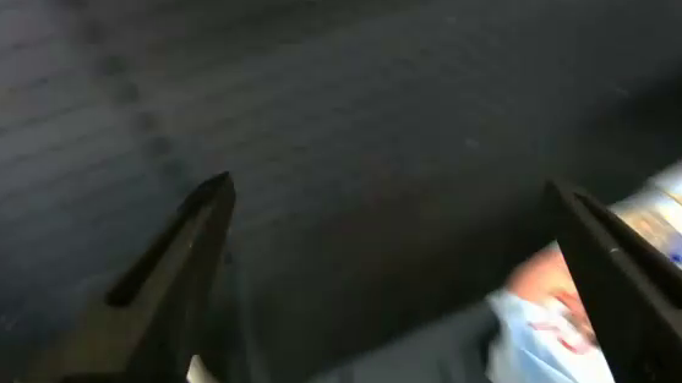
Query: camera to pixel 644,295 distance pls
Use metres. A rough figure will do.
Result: about 0.08 metres
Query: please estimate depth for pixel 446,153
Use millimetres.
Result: about 474 millimetres
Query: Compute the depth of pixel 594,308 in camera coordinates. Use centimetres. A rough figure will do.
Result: about 9 centimetres
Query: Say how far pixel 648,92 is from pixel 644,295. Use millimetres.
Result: about 569 millimetres
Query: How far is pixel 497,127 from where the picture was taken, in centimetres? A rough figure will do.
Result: about 47 centimetres
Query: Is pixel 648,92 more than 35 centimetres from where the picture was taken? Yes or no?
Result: yes
